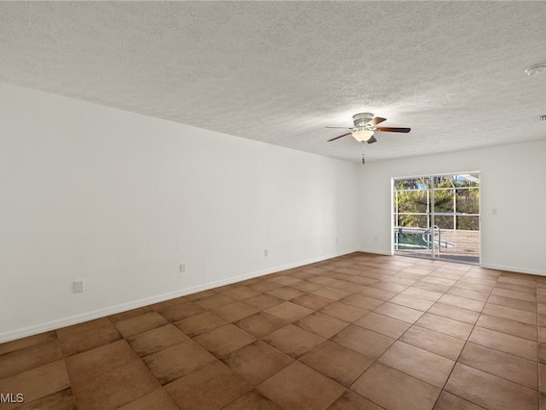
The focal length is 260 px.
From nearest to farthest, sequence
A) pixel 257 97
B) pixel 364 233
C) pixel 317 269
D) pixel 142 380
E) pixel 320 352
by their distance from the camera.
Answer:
pixel 142 380 → pixel 320 352 → pixel 257 97 → pixel 317 269 → pixel 364 233

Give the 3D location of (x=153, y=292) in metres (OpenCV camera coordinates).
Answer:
(-1.73, 1.25, 3.67)

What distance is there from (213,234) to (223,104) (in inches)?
84.3

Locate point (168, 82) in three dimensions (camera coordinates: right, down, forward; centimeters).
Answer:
(-109, -127, 264)

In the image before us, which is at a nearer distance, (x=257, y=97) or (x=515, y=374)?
(x=515, y=374)

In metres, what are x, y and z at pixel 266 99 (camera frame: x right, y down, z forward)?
(-0.08, -1.26, 3.08)

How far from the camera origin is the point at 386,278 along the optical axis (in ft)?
16.3

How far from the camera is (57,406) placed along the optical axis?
177 centimetres

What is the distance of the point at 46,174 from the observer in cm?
283

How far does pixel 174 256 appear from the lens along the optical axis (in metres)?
3.89

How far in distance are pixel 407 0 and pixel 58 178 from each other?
3.67m

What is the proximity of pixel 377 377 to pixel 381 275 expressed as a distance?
3.29m

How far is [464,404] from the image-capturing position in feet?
6.07

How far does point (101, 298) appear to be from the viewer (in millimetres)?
3196

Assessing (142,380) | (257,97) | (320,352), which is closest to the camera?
(142,380)

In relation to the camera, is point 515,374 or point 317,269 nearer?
point 515,374

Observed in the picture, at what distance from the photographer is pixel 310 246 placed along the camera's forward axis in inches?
248

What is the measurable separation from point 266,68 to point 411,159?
18.8 feet

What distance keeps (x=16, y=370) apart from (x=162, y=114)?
122 inches

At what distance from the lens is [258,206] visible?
5094 mm

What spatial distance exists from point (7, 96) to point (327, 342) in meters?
4.21

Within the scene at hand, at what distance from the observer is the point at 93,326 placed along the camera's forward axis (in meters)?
2.94

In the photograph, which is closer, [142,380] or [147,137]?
[142,380]
